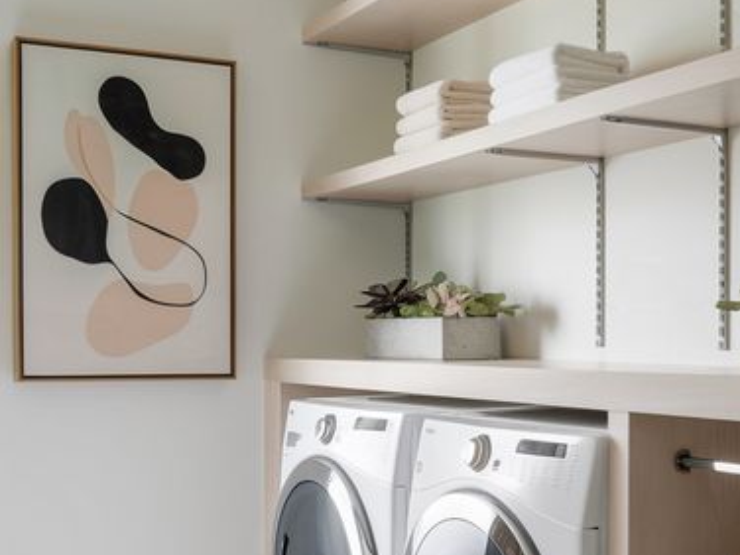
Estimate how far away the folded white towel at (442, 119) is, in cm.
306.2
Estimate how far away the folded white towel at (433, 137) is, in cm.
311.5
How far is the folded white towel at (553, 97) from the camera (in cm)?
265.4
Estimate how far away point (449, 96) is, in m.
3.06
